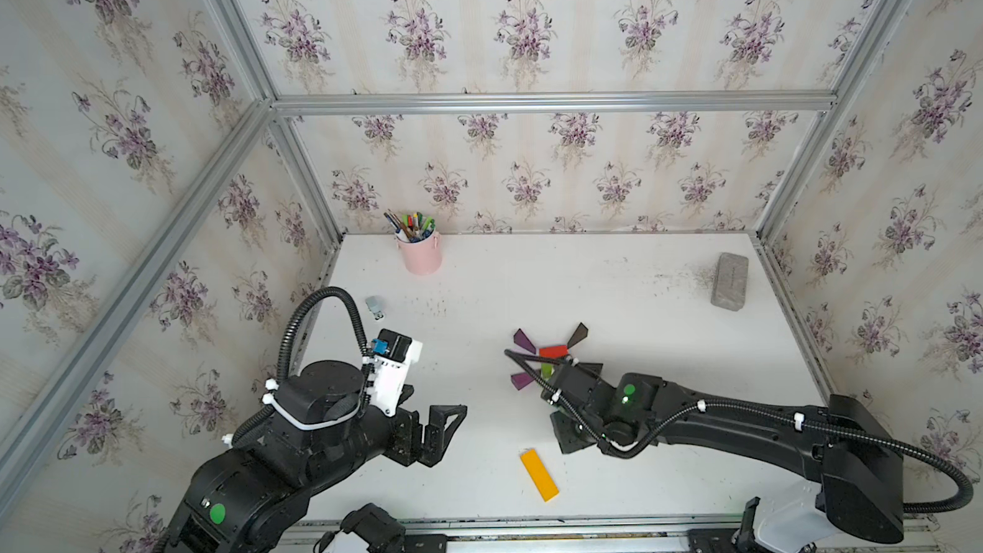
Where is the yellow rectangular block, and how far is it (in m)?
(545, 486), 0.820 m
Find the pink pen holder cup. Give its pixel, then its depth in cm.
(420, 263), 112.9 cm
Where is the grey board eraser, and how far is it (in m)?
(731, 274), 1.104 m
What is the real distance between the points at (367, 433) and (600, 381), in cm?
30.2
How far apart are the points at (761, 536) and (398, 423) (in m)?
0.516
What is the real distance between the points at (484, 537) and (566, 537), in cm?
14.2
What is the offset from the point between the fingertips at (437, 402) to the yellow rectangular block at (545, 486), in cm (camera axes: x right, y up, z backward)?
14.8, -20.8, -20.7
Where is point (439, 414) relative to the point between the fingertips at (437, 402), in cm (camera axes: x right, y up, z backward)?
2.5, 1.4, 9.9
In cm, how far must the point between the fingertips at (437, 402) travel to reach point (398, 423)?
10.4
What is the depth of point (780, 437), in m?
0.459
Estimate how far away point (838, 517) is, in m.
0.460
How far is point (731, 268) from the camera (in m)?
1.118
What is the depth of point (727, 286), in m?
1.080
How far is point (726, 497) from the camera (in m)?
0.811
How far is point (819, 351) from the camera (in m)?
1.059
